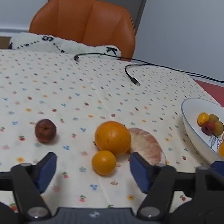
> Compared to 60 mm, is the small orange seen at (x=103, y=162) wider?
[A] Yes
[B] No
B
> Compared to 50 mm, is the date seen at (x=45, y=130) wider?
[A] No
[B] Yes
A
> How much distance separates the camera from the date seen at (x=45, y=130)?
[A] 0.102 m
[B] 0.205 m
B
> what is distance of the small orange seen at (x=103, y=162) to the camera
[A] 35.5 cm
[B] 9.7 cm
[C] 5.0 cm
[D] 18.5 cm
D
